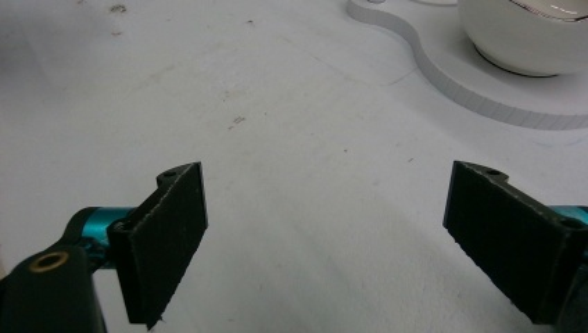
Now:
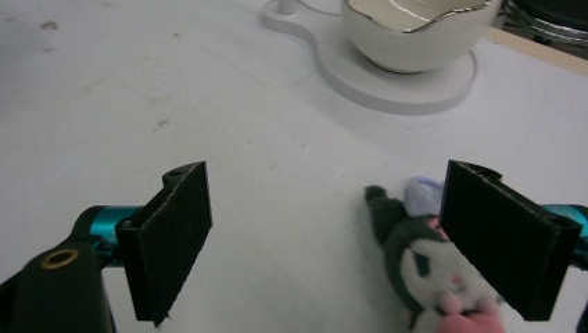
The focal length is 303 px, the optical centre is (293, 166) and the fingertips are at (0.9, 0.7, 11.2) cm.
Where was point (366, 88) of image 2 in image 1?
[487, 92]
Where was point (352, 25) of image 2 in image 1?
[474, 10]
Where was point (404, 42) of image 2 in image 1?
[555, 33]
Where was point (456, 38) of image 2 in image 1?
out of view
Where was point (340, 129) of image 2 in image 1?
[455, 142]
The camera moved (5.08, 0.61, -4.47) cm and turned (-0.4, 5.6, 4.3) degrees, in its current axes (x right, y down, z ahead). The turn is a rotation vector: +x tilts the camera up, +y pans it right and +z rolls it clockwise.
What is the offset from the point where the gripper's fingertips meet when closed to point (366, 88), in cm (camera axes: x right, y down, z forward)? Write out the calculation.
Match in image 1: (487, 92)
Lens distortion: small
With the camera's turn undone = (487, 92) rotated by (0.4, -5.6, -4.3) degrees = (442, 81)
Parallax in x = 442 - 366 = 76 px
Pixels from centre = 442 - 293 = 149 px
Depth = (focal length * move right - pixels from centre * move ahead) / parallax = (303 * 5.08 - 149 * (-4.47)) / 76 = (1539.24 - (-666.03)) / 76 = 2205.27 / 76 = 29.0 cm
Right of the camera = (x - centre x) * depth / focal length = (366 - 293) * 29.0 / 303 = 7.0 cm
Down from the camera = (y - centre y) * depth / focal length = (88 - 166) * 29.0 / 303 = -7.5 cm
From the fingertips = (right, down, depth) - fingertips = (7.0, -7.5, 29.0) - (0.9, 0.7, 11.2) = (6.1, -8.2, 17.8) cm
Between the fingers? no
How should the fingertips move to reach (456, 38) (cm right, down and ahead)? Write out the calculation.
Match in image 1: out of view, so can't triangulate
Depth by eye: about 24.1 cm
Right of the camera: about 13.2 cm
Down from the camera: about -10.3 cm
From the fingertips = (right, down, depth) - fingertips = (13.2, -10.3, 24.1) - (0.9, 0.7, 11.2) = (12.3, -11.0, 12.9) cm
Between the fingers? no
